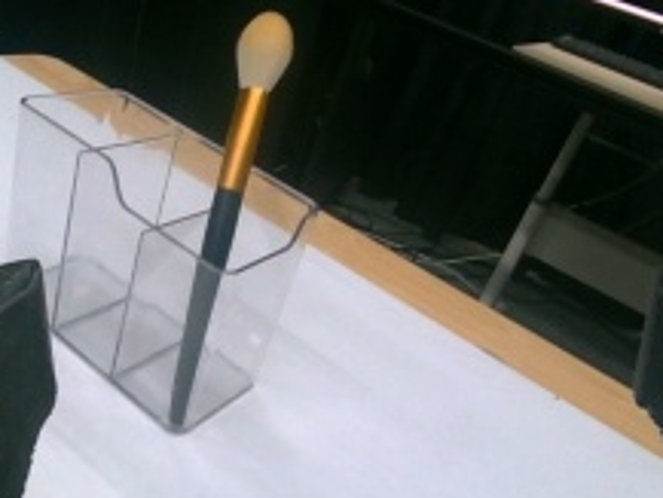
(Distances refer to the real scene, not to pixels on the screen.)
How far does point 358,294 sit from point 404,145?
1841 millimetres

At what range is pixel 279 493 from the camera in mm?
279

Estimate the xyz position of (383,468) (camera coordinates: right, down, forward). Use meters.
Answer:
(0.024, 0.103, 0.313)

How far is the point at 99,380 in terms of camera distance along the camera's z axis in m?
0.297

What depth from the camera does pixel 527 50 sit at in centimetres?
129.2

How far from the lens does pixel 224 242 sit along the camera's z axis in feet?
0.937

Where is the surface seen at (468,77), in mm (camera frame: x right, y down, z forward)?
(420, -529, 2084)

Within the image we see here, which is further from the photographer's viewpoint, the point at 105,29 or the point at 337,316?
the point at 105,29

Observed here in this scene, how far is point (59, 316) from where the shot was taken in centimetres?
30.9

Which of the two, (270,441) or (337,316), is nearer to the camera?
(270,441)

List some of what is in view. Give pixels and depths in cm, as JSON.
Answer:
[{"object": "holder", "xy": [145, 258], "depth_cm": 26.2}]

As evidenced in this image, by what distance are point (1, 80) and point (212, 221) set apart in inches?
14.36

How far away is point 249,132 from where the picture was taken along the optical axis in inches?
11.22

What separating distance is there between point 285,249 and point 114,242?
0.233 feet

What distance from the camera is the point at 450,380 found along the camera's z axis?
0.393 m

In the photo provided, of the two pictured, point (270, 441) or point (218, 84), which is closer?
point (270, 441)

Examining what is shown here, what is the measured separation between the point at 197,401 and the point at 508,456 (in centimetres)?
17.0

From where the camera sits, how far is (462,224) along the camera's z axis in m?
2.247
